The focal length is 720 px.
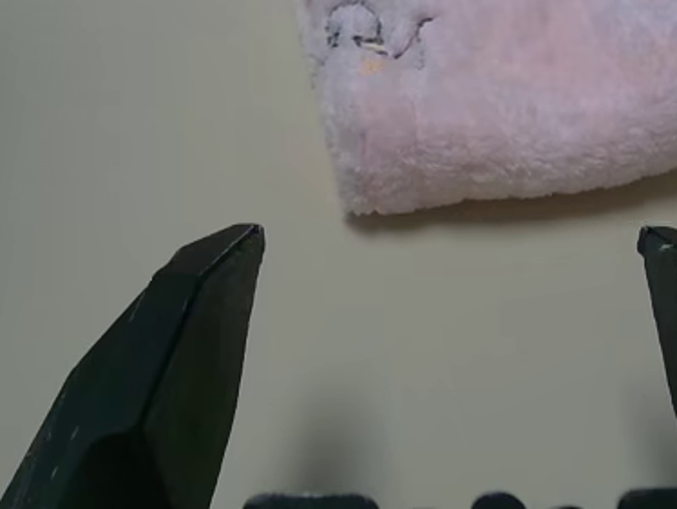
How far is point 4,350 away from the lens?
164mm

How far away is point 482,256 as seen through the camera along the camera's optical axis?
0.183m

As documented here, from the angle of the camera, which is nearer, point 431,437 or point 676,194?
point 431,437

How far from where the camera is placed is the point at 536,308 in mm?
174

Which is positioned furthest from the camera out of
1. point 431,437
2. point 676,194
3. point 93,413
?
point 676,194

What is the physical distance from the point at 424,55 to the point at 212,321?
124 mm

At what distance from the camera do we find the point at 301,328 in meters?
0.169

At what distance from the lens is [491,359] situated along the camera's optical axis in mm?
166

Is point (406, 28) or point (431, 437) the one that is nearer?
point (431, 437)

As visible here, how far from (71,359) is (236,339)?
0.066 m

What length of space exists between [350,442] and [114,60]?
5.65 inches

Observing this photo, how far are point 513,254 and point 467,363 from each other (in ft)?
0.113

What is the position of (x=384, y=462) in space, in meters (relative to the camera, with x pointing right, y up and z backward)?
(0.010, -0.043, -0.151)

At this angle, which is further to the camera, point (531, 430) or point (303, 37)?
point (303, 37)

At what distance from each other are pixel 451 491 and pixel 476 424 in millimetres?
16

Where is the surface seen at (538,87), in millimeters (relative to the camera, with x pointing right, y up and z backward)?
(54, 45, -187)

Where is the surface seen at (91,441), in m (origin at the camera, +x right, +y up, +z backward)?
(-0.026, -0.019, -0.077)

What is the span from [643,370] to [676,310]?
0.062 m

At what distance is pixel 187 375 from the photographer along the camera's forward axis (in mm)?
93

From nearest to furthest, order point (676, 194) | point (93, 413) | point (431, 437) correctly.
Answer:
1. point (93, 413)
2. point (431, 437)
3. point (676, 194)

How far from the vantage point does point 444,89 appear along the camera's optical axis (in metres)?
0.188

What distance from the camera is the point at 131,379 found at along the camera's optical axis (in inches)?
3.33

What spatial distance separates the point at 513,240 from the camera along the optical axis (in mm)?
186
